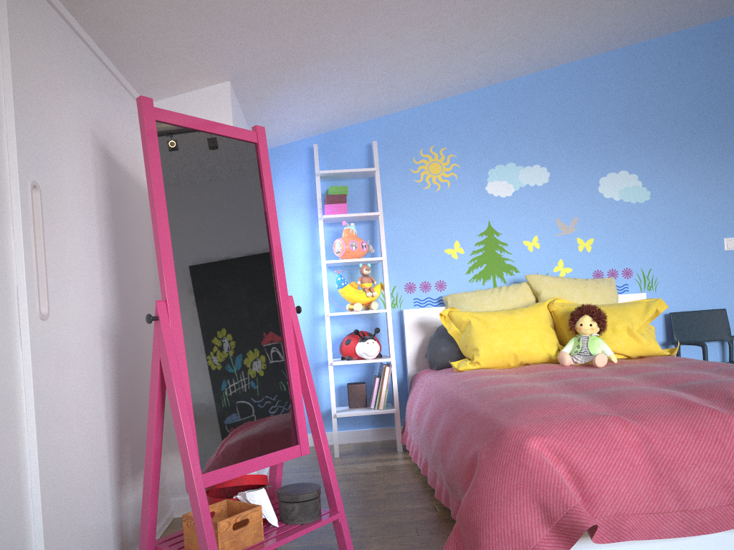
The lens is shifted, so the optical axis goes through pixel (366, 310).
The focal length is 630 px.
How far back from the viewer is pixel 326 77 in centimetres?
303

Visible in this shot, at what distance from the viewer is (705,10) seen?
383 cm

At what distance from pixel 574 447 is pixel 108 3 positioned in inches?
75.3

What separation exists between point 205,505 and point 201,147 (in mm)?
1075

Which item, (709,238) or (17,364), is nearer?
(17,364)

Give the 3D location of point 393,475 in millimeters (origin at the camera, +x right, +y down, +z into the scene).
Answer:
(129, 814, 3125)

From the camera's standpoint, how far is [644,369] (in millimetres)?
2836

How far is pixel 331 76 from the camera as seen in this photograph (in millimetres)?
3039

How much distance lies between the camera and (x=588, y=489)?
1819 millimetres

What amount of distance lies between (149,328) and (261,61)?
1.19 m

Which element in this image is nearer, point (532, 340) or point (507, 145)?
point (532, 340)

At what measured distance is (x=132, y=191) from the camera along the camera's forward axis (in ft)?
7.99

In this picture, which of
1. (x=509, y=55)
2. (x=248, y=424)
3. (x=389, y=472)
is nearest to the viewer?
(x=248, y=424)

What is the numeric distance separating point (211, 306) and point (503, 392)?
3.98 feet

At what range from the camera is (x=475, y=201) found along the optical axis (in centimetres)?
402

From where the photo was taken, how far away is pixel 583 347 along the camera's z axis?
3.24m

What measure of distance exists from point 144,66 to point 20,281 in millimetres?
1193

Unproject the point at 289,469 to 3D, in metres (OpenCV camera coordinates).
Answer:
(-0.41, 0.85, 3.39)

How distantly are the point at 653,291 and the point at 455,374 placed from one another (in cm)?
168

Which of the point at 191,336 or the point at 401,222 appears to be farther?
the point at 401,222

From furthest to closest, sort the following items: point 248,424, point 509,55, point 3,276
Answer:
point 509,55 > point 248,424 > point 3,276

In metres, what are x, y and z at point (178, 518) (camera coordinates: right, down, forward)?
(-0.79, 0.88, 2.67)

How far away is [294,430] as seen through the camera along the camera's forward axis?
83.5 inches
